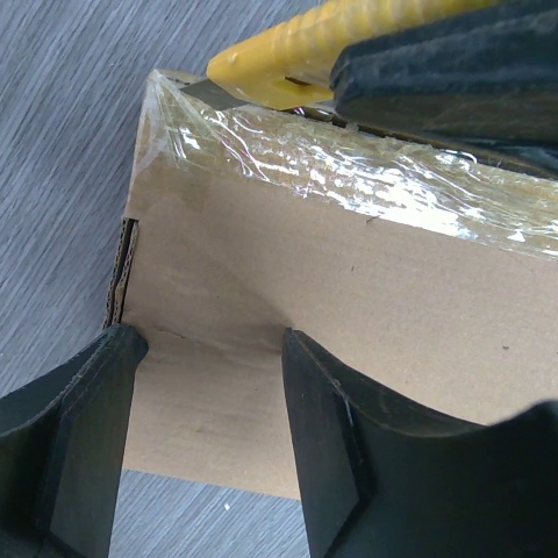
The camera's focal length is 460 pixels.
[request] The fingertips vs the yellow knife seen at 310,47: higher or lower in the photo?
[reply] lower
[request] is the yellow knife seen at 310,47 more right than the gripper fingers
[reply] yes
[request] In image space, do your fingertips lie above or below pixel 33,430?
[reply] above
